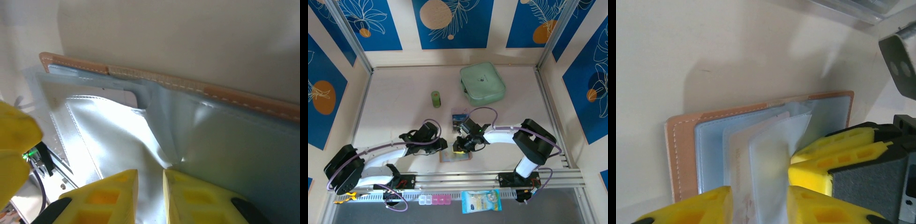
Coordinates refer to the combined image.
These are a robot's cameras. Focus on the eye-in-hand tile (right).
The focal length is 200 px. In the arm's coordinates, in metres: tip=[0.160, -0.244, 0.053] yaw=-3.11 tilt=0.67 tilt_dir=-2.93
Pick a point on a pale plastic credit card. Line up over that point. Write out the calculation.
Pale plastic credit card: at (738, 178)
Spot straight below the gripper: (731, 171)
Offset right in the picture ≈ 0.004 m
Offset up in the picture ≈ -0.006 m
Picture right, in the arm's axes = (cos(yaw), sin(yaw)) = (cos(-3.11), sin(-3.11)) = (-1.000, -0.032)
Picture up, in the arm's axes = (-sin(yaw), cos(yaw)) = (0.032, -1.000)
Move = offset right × picture right + offset up × picture up = 0.004 × (-1.000, -0.032) + (-0.006) × (0.032, -1.000) = (-0.004, 0.006) m
New position = tip + move = (0.160, -0.244) + (-0.004, 0.006) = (0.156, -0.238) m
Distance to move = √((-0.004)² + 0.006²) = 0.007 m
Lined up to begin with (within 0.02 m)? 0.007 < 0.02, so yes
